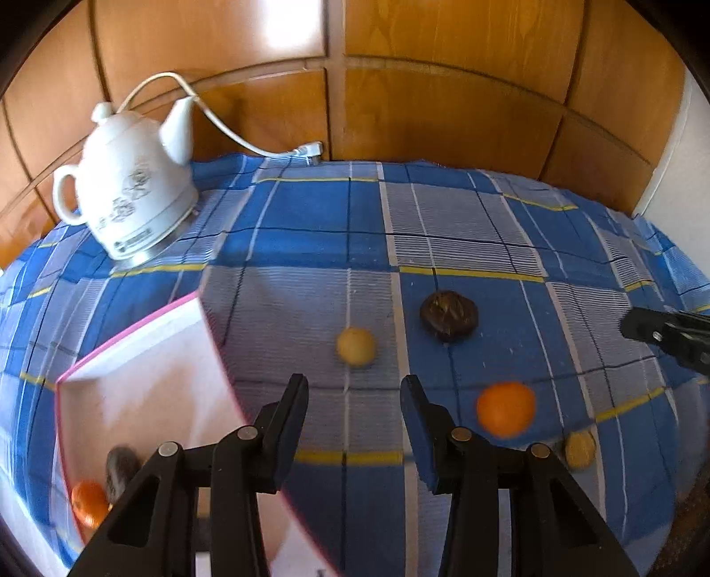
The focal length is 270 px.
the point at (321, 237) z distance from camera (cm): 26.0
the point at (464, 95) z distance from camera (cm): 28.3
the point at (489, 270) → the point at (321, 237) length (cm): 17.0
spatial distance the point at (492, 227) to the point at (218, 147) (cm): 42.2
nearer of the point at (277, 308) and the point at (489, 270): point at (277, 308)
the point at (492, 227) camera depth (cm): 28.5
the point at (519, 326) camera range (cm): 21.2
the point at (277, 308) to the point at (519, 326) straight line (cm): 21.1
